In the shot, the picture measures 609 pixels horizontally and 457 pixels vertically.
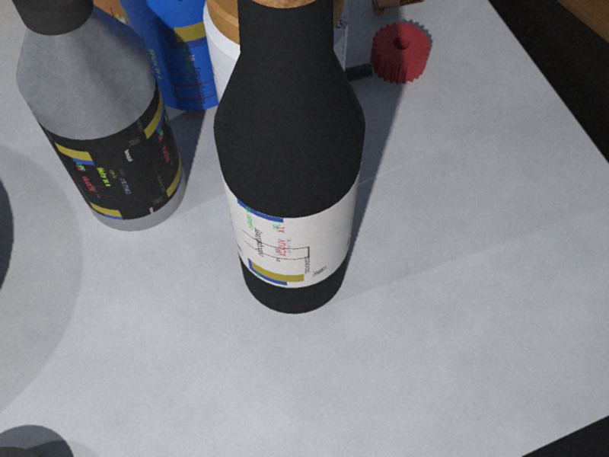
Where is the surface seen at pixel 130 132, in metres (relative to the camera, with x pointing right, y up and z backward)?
(-0.083, 0.046, -0.318)

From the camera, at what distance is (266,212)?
268mm

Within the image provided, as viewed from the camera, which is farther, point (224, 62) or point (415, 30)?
point (415, 30)

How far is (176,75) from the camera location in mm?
397

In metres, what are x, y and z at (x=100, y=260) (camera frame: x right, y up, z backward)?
(-0.119, -0.018, -0.387)

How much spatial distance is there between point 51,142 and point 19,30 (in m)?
0.19

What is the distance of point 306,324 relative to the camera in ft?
1.21

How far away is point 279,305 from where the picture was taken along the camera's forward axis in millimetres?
362

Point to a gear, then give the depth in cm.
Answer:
(400, 52), 43.3 cm

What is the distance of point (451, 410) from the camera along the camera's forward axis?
34.8cm

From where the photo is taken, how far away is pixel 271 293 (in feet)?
1.15

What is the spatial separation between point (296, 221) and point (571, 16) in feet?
4.83

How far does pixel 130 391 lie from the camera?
35.3cm

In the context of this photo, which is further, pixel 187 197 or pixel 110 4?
pixel 110 4

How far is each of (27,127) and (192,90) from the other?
113mm

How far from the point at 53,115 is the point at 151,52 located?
4.14 inches

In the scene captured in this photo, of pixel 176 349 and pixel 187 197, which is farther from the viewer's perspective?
pixel 187 197

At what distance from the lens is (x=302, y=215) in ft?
0.88
